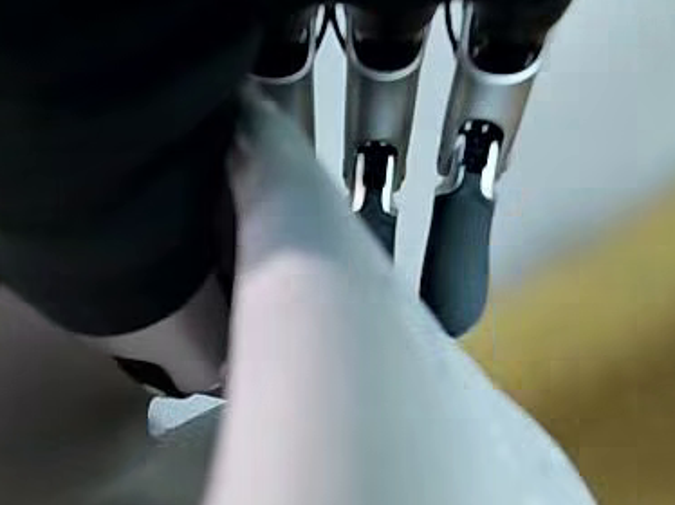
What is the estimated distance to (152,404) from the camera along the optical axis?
0.12m

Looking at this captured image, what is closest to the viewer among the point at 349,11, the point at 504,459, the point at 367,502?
the point at 367,502

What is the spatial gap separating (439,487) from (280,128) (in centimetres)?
4.9

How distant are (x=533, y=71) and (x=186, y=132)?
0.08 m

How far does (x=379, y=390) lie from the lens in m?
0.06

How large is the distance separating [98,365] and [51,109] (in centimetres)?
7.5

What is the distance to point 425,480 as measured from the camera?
0.197 feet

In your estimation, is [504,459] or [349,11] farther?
[349,11]

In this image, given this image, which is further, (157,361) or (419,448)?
(157,361)

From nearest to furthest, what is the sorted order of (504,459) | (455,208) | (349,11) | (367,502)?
(367,502) → (504,459) → (349,11) → (455,208)

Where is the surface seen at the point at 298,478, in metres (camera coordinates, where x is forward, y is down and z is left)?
(0.052, 0.022, 0.004)

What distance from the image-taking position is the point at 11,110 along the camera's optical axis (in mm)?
47

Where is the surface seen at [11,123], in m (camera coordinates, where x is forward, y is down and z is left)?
(0.048, -0.011, 0.029)

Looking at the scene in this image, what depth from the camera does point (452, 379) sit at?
7.3 cm

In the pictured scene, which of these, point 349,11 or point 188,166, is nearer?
point 188,166

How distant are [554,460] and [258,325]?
0.192 ft

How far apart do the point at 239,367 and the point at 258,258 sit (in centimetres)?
1.3

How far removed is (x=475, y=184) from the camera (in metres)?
0.13

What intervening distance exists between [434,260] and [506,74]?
40mm

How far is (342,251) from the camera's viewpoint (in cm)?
6.7

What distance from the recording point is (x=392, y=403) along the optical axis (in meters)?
0.06

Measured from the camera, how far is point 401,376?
6.3cm

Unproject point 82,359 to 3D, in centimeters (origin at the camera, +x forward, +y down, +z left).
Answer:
(10.8, 2.2, 5.2)
